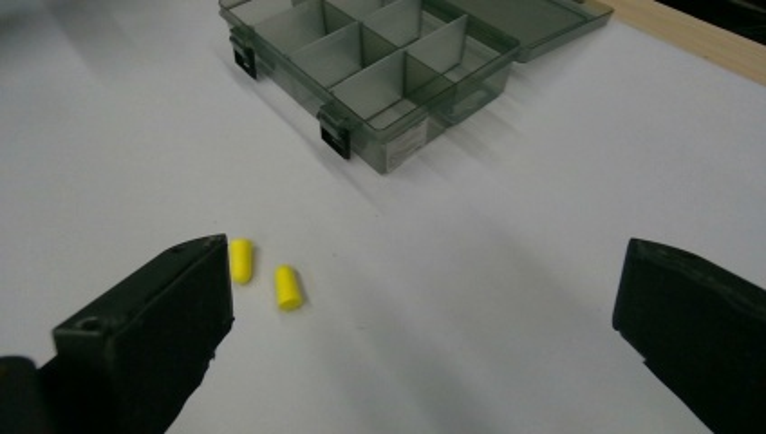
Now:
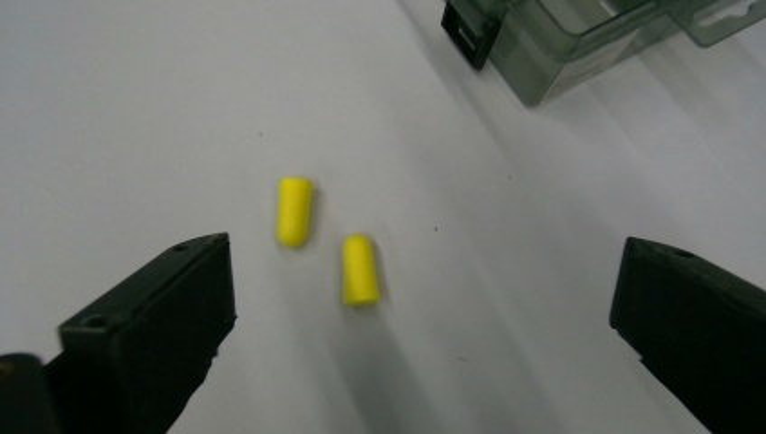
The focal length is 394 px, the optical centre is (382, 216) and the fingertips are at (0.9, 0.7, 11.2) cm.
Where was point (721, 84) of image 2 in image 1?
[494, 141]
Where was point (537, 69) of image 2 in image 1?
[376, 151]
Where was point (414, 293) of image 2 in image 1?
[327, 296]
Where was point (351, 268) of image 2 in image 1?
[280, 284]
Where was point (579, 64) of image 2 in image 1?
[396, 143]
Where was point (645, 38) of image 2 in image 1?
[440, 123]
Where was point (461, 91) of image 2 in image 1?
[341, 173]
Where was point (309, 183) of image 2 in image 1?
[249, 242]
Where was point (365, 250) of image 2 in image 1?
[289, 273]
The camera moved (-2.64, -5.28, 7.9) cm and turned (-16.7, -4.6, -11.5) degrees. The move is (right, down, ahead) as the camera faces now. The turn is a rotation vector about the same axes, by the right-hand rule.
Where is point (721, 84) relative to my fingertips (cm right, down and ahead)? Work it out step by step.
Same point in image 1: (494, 141)
Lens distortion: small
Corrected for the turn = (494, 141) rotated by (16.7, 4.6, 11.5) degrees = (569, 39)
Shift in x = 569 - 721 = -152 px
Pixels from centre = 569 - 382 = 187 px
Depth = (focal length × move right - pixels from centre × move ahead) / shift = (394 × (-2.64) - 187 × 7.9) / (-152) = (-1040.16 - 1477.3) / (-152) = -2517.46 / (-152) = 16.6 cm
Right of the camera = (x - centre x) × depth / focal length = (721 - 382) × 16.6 / 394 = 14.3 cm
Down from the camera = (y - centre y) × depth / focal length = (84 - 216) × 16.6 / 394 = -5.6 cm
Offset = (right, down, depth) - fingertips = (14.3, -5.6, 16.6) - (0.9, 0.7, 11.2) = (13.4, -6.3, 5.4) cm
Between the fingers? no
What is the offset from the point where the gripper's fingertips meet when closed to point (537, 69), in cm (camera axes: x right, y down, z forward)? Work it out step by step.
Same point in image 1: (376, 151)
Lens distortion: small
Corrected for the turn = (376, 151) rotated by (16.7, 4.6, 11.5) degrees = (435, 27)
Shift in x = 435 - 537 = -102 px
Pixels from centre = 435 - 382 = 53 px
Depth = (focal length × move right - pixels from centre × move ahead) / shift = (394 × (-2.64) - 53 × 7.9) / (-102) = (-1040.16 - 418.7) / (-102) = -1458.86 / (-102) = 14.3 cm
Right of the camera = (x - centre x) × depth / focal length = (537 - 382) × 14.3 / 394 = 5.6 cm
Down from the camera = (y - centre y) × depth / focal length = (69 - 216) × 14.3 / 394 = -5.3 cm
Offset = (right, down, depth) - fingertips = (5.6, -5.3, 14.3) - (0.9, 0.7, 11.2) = (4.7, -6.0, 3.1) cm
Between the fingers? no
